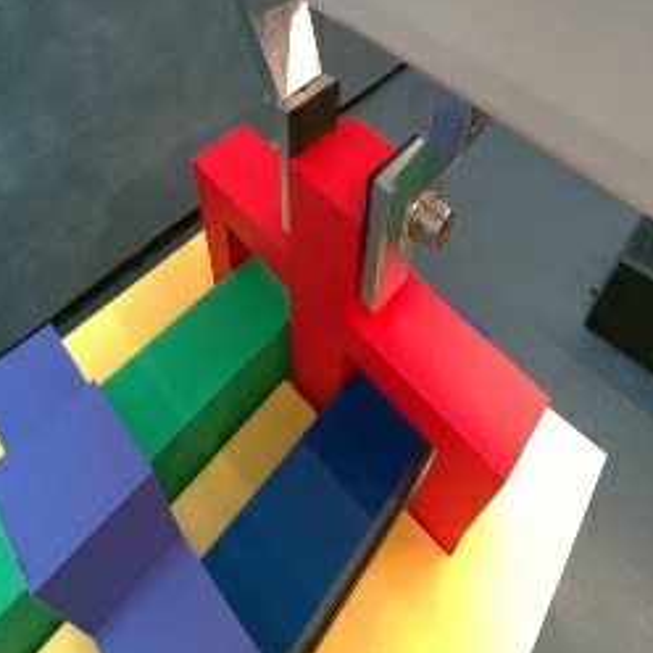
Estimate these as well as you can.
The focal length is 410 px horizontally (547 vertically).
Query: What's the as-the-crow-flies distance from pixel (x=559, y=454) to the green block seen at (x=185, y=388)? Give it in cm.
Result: About 16.8 centimetres apart.
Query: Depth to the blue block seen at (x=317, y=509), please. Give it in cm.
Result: About 14.3 centimetres.
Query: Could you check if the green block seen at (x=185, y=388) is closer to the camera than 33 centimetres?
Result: Yes
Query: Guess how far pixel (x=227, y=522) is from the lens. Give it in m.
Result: Its depth is about 0.168 metres.
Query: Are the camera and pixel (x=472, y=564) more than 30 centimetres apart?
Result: No
